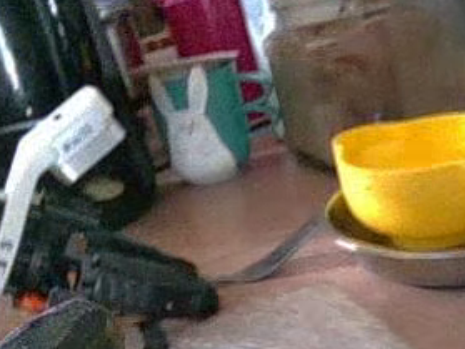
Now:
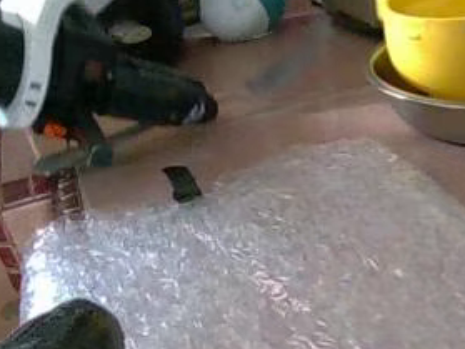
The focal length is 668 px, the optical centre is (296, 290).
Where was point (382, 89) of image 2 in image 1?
[337, 238]
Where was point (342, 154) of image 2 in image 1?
[301, 302]
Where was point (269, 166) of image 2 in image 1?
[231, 319]
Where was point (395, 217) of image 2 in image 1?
out of view
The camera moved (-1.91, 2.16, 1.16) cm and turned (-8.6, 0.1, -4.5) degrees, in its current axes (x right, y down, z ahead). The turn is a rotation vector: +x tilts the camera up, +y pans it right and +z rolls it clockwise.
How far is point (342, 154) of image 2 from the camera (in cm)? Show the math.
Match in image 1: (301, 302)
Lens distortion: small
Corrected for the turn = (301, 302) rotated by (8.6, -0.1, 4.5) degrees = (303, 202)
Parallax in y = 202 - 154 = 48 px
Pixels from centre = 202 - 290 = -88 px
Depth = (focal length · move down - pixels from centre · move ahead) / parallax = (668 · 2.16 - (-88) · 1.16) / 48 = (1442.88 - (-102.08)) / 48 = 1544.96 / 48 = 32.2 cm
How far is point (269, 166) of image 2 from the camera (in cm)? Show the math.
Match in image 1: (231, 319)
Lens distortion: small
Corrected for the turn = (231, 319) rotated by (8.6, -0.1, 4.5) degrees = (231, 213)
Parallax in y = 213 - 166 = 47 px
Pixels from centre = 213 - 290 = -77 px
Depth = (focal length · move down - pixels from centre · move ahead) / parallax = (668 · 2.16 - (-77) · 1.16) / 47 = (1442.88 - (-89.32)) / 47 = 1532.2 / 47 = 32.6 cm
